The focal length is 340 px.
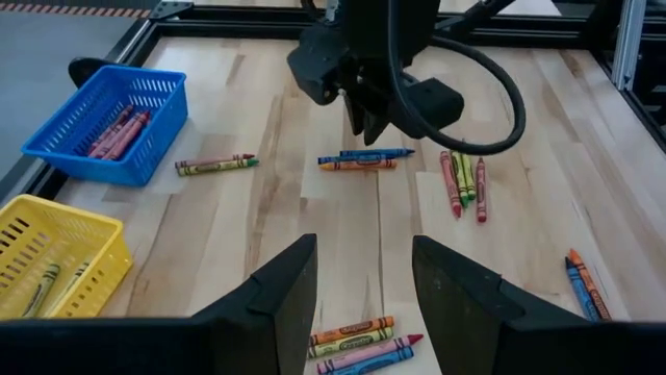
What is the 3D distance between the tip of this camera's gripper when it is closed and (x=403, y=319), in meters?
0.215

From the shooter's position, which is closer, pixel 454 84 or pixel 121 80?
pixel 121 80

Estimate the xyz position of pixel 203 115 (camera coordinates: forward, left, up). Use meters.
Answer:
(0.452, 0.178, 0.101)

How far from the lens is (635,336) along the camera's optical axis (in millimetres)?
36

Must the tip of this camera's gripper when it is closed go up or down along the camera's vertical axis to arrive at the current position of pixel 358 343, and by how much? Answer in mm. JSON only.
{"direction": "down", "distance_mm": 108}

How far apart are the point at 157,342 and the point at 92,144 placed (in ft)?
1.529

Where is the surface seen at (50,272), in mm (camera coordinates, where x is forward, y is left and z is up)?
(308, 263, -75)

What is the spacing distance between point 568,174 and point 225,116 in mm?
436

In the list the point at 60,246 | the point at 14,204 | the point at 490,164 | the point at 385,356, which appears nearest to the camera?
the point at 385,356

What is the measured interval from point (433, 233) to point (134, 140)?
1.233ft

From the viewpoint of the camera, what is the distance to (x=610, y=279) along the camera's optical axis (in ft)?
1.046

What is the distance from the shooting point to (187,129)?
0.435m

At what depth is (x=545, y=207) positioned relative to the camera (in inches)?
14.48

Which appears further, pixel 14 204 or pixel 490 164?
pixel 490 164

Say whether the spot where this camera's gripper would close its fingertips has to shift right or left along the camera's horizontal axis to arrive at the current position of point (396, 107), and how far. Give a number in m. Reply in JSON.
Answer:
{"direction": "right", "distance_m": 0.042}

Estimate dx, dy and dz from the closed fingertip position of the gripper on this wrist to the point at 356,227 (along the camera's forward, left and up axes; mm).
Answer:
(242, -11, -19)

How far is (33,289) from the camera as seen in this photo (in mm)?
302

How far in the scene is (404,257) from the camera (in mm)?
332

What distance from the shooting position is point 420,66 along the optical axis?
20.67 inches

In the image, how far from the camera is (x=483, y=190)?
0.375 metres

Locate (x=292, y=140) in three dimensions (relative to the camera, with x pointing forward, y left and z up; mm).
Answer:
(426, 54, 64)

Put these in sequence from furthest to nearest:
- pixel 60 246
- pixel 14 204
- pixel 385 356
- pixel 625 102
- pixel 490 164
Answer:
pixel 625 102
pixel 490 164
pixel 60 246
pixel 14 204
pixel 385 356

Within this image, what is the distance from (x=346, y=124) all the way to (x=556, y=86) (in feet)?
1.071

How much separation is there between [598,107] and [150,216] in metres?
0.597

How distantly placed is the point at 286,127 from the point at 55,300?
0.294m

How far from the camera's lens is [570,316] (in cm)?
6.1

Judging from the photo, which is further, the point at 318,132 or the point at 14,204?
the point at 318,132
